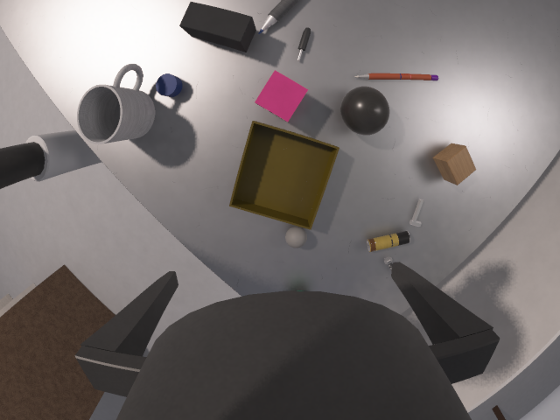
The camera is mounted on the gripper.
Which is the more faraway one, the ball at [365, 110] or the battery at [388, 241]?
the battery
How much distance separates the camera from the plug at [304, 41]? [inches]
13.3 in
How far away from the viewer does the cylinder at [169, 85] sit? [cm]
34.6 cm
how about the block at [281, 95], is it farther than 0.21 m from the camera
yes
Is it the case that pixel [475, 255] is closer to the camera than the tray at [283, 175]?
no
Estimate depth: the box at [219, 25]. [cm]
29.3 cm
